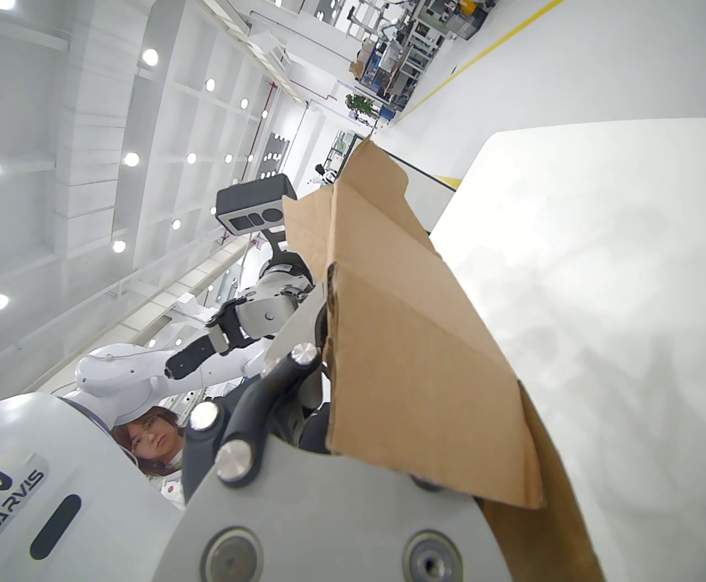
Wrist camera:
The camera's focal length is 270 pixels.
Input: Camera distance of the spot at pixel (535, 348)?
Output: 10.2 inches
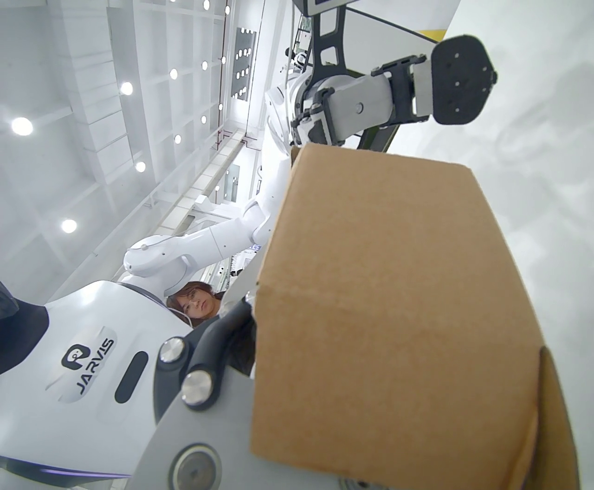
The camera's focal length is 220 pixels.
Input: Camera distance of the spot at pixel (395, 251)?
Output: 2.6 inches
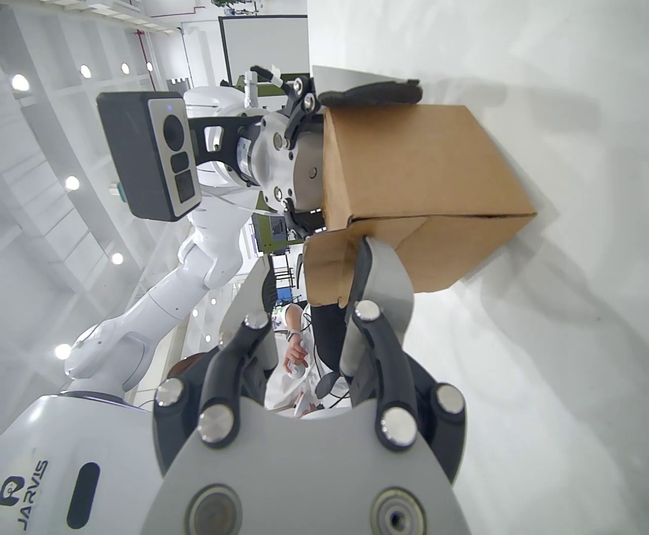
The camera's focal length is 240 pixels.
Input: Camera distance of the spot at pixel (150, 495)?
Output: 10.8 inches
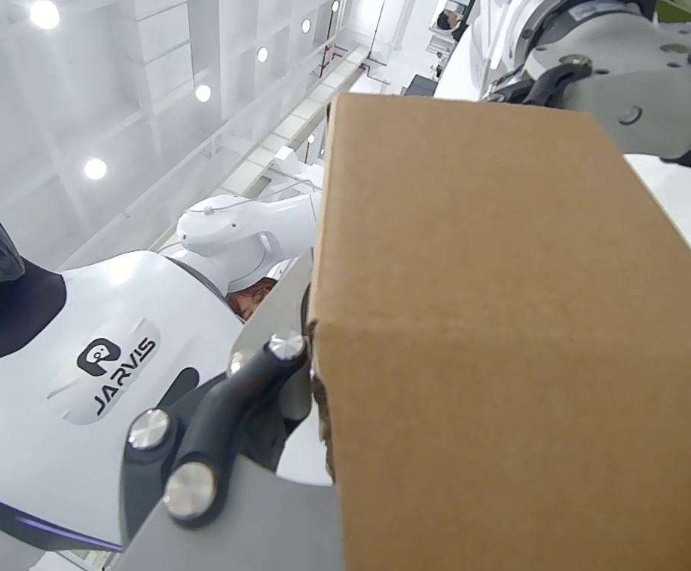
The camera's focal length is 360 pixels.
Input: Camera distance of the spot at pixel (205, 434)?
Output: 2.6 inches
